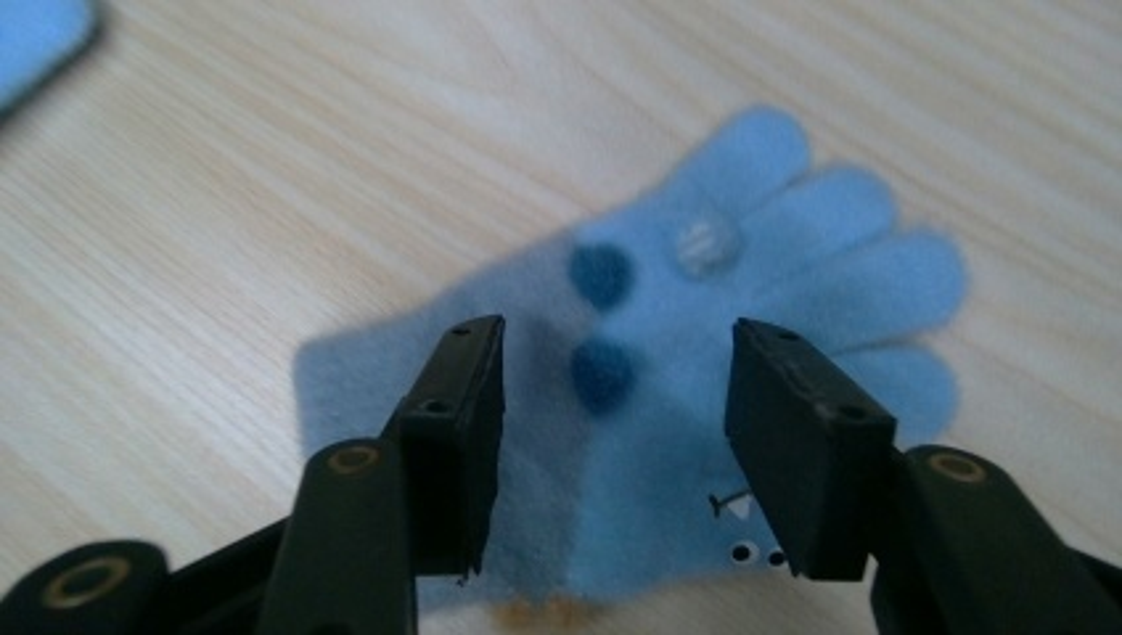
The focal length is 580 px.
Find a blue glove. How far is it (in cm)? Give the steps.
Location: (760, 239)
Edge pixels: (568, 230), (745, 567)
Span in pixels = sqrt((745 - 568)^2 + (567 - 230)^2) = 381 px
Real span: about 7.9 cm
Depth = focal length * real span / span in pixels = 580 * 7.9 / 381 = 12.0 cm
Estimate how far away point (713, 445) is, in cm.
11.9
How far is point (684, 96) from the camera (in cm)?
12.7
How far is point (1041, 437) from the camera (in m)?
0.114
